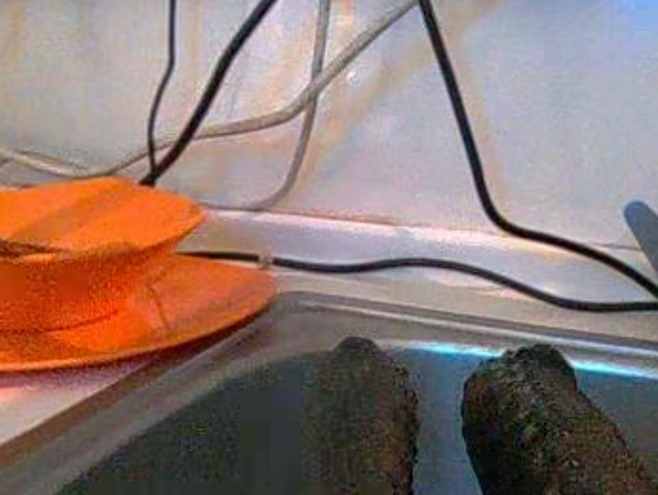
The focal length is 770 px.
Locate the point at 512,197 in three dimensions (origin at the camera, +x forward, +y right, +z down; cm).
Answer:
(50.3, 12.2, -3.3)

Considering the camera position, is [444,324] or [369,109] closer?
[444,324]

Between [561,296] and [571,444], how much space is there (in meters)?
0.417

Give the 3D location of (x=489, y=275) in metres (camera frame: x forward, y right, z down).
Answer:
(0.493, 0.105, 0.018)

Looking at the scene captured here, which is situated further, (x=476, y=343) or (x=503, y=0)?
(x=503, y=0)

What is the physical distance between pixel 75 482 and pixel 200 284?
7.89 inches

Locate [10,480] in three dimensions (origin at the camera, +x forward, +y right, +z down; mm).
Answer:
(292, -120, 89)

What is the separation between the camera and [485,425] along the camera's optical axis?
0.293 ft

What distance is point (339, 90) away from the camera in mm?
530

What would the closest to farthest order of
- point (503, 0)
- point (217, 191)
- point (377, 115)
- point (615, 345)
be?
point (615, 345) → point (503, 0) → point (377, 115) → point (217, 191)

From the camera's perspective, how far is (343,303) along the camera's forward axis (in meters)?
0.483

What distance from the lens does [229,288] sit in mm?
478

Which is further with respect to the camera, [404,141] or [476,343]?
[404,141]

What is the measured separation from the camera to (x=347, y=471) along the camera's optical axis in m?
0.070

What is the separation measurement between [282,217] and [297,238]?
0.070 feet

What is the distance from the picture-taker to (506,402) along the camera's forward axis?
0.087 m

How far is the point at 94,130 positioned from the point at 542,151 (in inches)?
13.84

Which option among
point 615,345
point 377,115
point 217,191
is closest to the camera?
point 615,345

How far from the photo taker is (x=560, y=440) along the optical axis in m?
0.076

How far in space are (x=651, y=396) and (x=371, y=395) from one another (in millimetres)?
346

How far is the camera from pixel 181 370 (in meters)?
0.389

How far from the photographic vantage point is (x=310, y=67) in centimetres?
52.4

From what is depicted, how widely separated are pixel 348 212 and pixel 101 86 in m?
0.220
